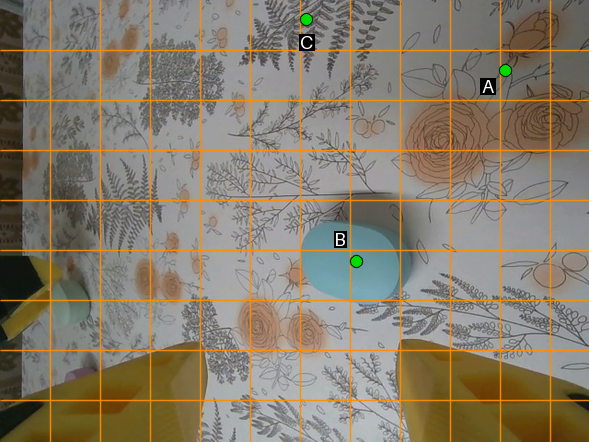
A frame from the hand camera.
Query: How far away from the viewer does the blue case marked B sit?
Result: approximately 18.3 centimetres
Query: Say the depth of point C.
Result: approximately 23.0 centimetres
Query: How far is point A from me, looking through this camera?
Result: approximately 16.4 centimetres
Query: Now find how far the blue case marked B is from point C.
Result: approximately 15.9 centimetres
